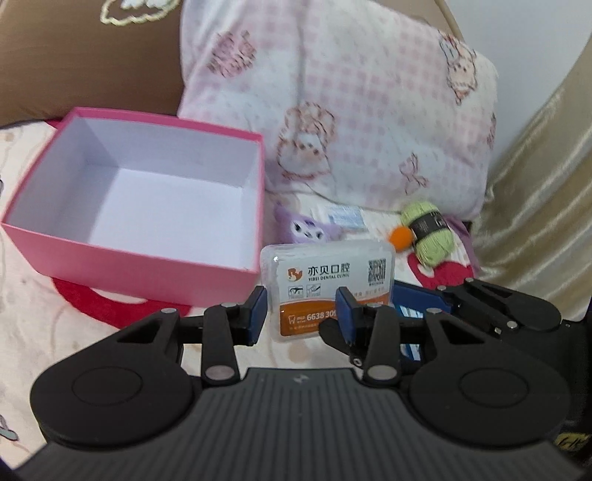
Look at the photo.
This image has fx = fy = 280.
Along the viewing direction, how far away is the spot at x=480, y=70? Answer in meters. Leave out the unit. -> 0.407
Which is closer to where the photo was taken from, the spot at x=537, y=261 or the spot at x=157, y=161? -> spot at x=157, y=161
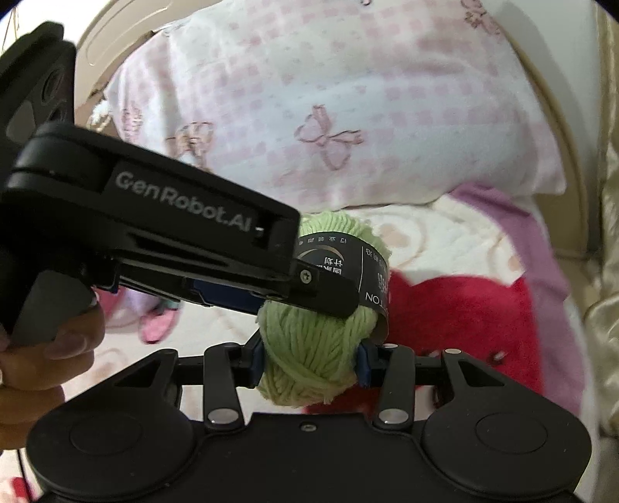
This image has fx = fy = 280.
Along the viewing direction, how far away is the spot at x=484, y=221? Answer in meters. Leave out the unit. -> 0.232
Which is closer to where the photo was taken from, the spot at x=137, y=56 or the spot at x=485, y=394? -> spot at x=485, y=394
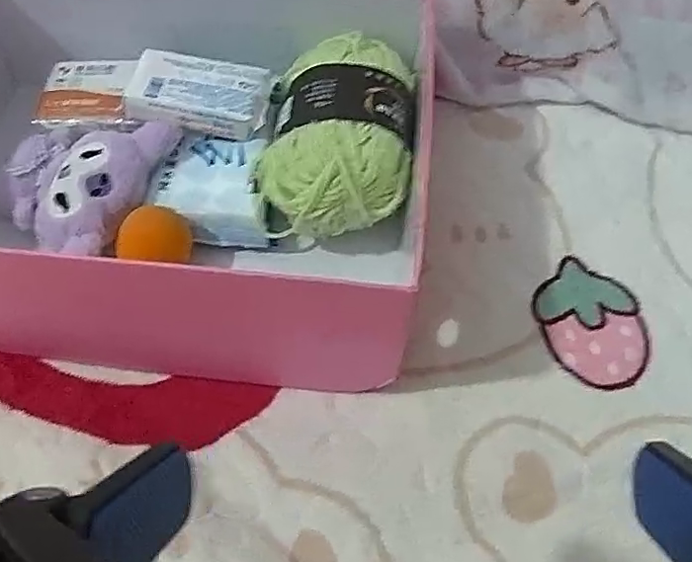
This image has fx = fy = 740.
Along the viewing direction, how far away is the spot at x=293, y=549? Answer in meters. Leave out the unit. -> 0.334
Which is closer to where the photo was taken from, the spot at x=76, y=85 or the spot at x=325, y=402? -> spot at x=325, y=402
